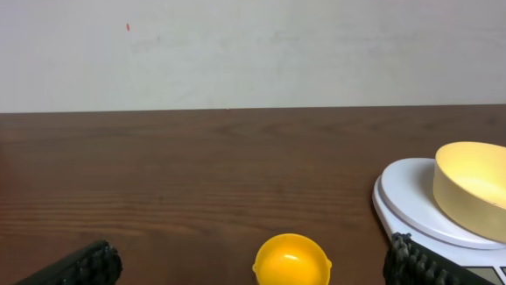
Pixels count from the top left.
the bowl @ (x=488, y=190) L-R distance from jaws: 254 millimeters right
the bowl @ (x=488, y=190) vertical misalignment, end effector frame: 95 millimeters down
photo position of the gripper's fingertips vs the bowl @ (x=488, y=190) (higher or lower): lower
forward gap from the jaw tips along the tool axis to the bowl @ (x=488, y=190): 186 millimeters
